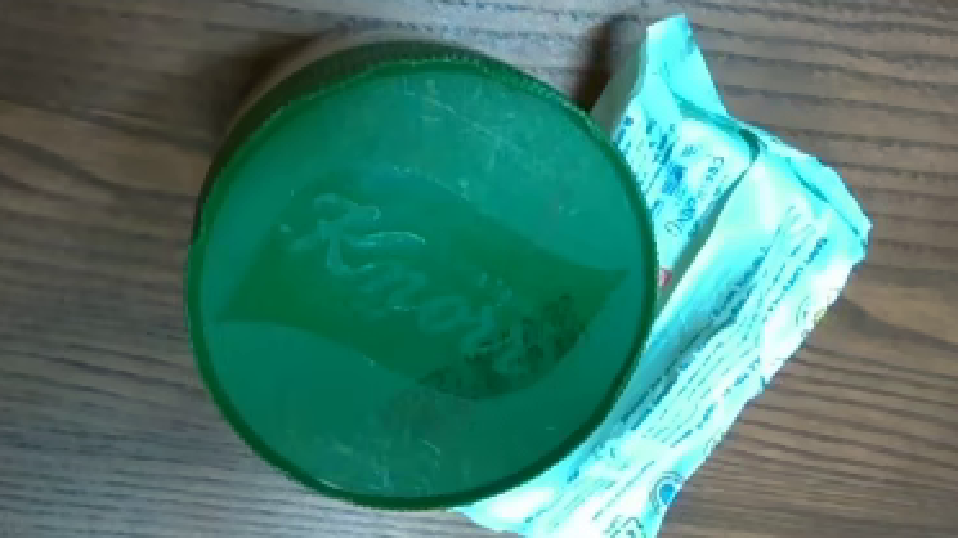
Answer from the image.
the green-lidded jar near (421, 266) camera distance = 11.3 cm
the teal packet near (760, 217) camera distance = 17.5 cm
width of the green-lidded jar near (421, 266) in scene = 6.4 cm
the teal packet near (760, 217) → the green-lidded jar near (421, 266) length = 9.2 cm
